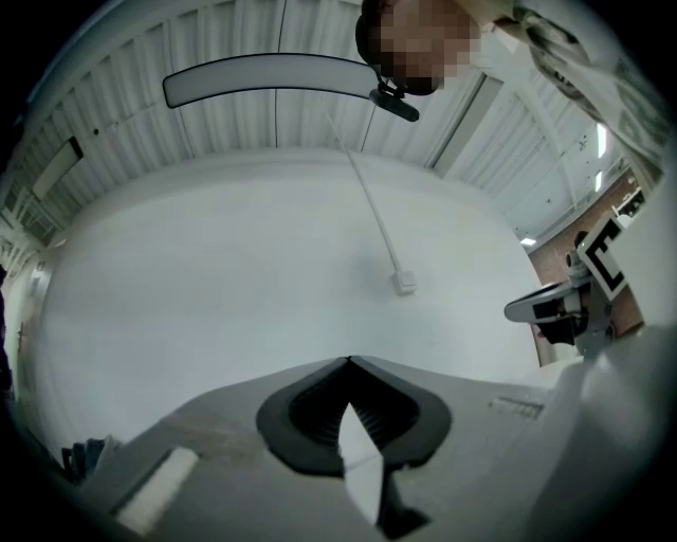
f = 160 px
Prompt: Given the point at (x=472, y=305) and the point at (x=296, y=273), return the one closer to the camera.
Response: It's the point at (x=296, y=273).

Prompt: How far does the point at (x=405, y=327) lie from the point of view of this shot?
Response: Its depth is about 56.5 cm.

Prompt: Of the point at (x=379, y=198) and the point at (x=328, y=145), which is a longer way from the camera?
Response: The point at (x=328, y=145) is the more distant one.

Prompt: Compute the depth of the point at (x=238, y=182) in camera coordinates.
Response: Looks like 75.0 cm.

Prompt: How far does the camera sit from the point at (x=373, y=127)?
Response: 96.3 cm or so.

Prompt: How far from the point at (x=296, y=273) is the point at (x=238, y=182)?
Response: approx 69.1 cm

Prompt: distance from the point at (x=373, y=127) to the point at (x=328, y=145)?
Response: Approximately 38.6 cm.

